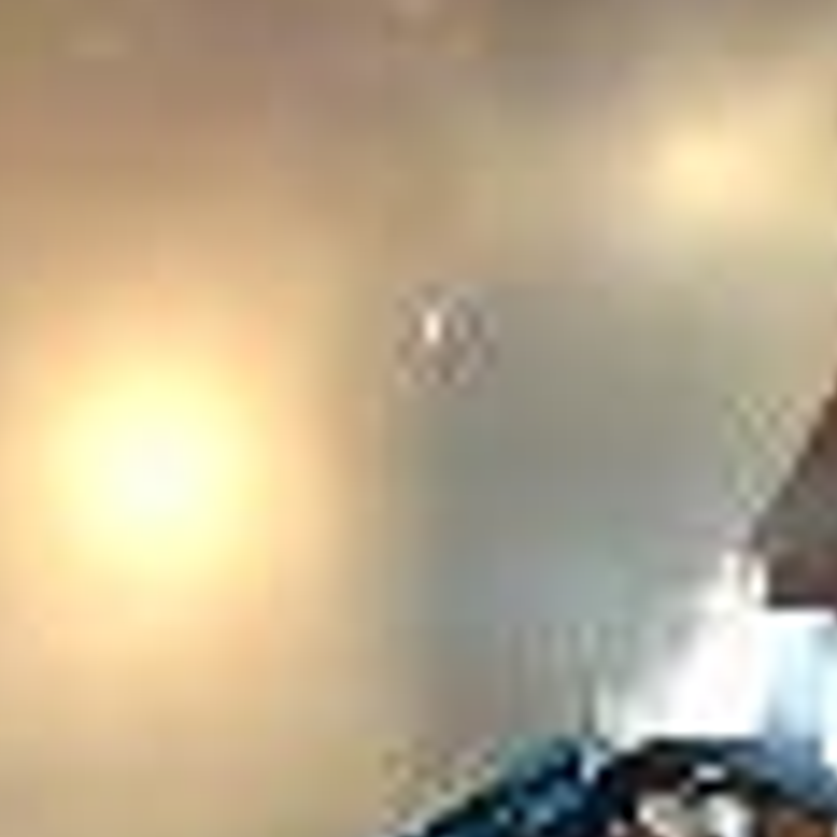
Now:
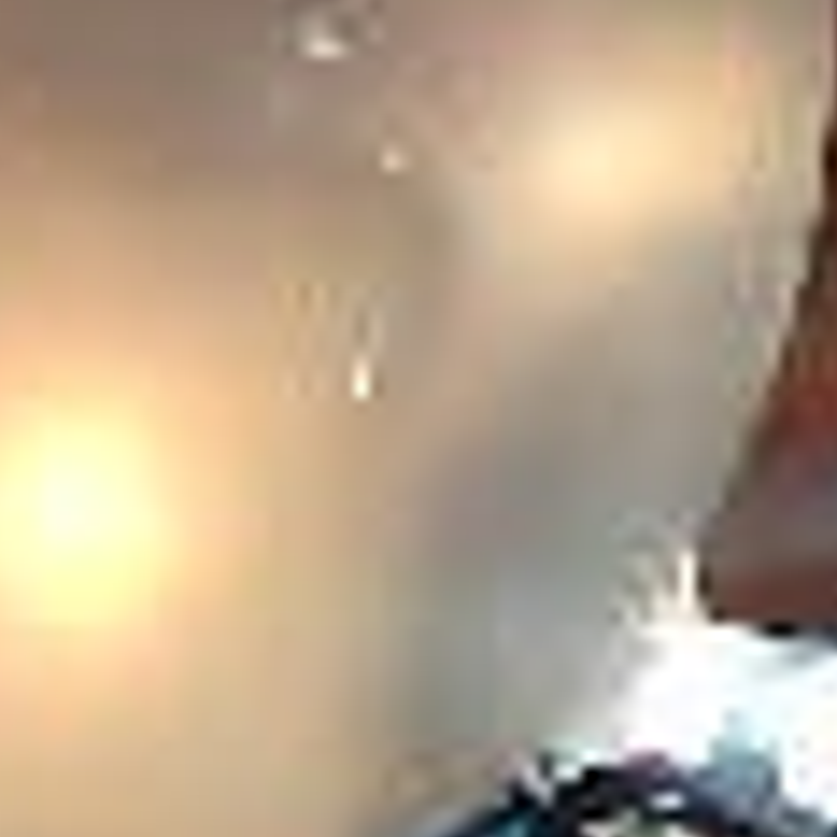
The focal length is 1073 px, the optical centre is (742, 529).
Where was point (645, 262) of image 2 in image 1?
[730, 235]
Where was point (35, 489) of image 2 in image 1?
[112, 410]
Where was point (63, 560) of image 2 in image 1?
[134, 481]
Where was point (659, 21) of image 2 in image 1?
[758, 3]
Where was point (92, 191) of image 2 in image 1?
[189, 125]
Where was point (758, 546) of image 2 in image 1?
[834, 551]
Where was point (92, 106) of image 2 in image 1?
[195, 44]
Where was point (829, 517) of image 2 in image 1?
out of view
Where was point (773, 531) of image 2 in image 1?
out of view
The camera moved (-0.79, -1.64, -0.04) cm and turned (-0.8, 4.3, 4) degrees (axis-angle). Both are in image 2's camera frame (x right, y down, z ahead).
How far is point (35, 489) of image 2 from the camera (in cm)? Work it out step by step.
Match in image 1: (112, 410)
Lens distortion: too large to triangulate
Estimated depth ≈ 30.7 cm
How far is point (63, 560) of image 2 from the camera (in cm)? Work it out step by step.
Match in image 1: (134, 481)
Lens distortion: too large to triangulate
Estimated depth ≈ 31.5 cm
